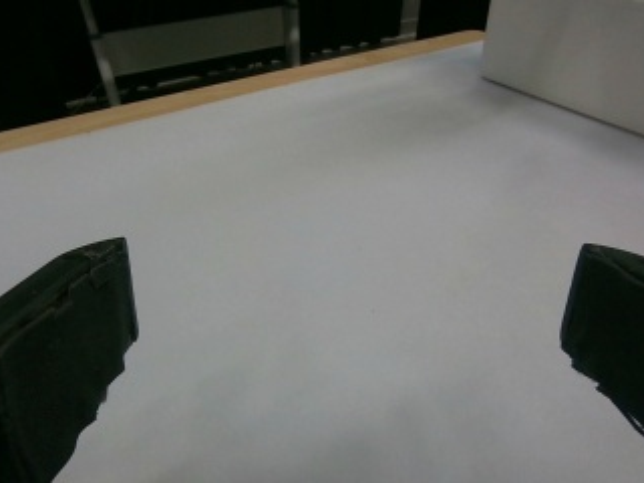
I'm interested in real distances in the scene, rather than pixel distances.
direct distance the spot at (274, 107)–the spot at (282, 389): 29.2 cm
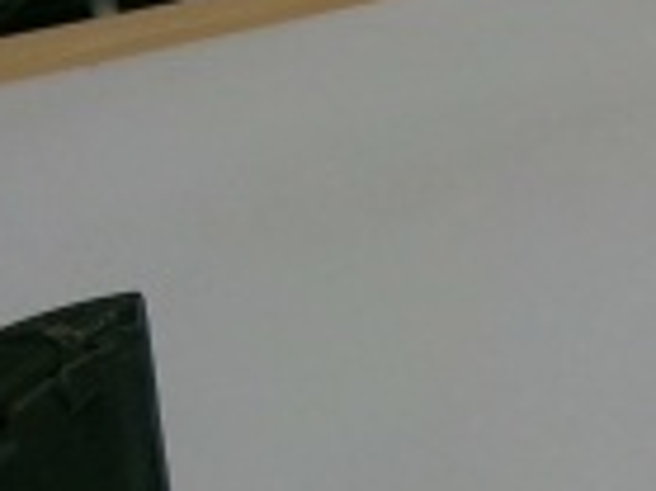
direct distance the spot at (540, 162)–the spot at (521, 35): 10.2 cm
